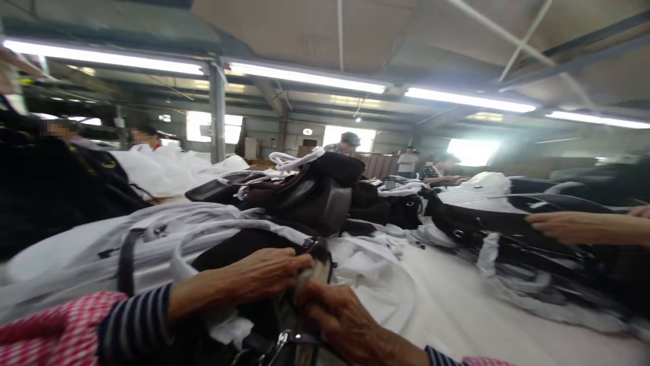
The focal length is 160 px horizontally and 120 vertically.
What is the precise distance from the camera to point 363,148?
22.054 feet

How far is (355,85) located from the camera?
48.37 inches

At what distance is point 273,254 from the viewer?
24.5 cm

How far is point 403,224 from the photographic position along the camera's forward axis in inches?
26.86

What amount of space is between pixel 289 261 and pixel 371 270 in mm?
222

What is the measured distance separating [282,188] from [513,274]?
2.188ft

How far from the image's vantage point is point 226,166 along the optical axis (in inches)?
45.91

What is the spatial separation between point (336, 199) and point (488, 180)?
102.4 cm

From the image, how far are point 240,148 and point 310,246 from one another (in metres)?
7.33

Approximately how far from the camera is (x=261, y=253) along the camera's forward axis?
0.826ft

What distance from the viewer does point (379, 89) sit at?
119.6 cm

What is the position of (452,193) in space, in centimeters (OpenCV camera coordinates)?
(75.1, 9.5, 94.2)

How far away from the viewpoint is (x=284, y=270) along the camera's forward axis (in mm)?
227

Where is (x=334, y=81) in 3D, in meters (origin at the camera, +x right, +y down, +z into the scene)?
(0.067, -1.075, 1.289)

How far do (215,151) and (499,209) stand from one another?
1.71 m

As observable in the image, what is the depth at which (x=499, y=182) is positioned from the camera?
86.7 centimetres

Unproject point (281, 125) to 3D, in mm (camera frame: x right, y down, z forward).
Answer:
(-1698, -2806, 6009)
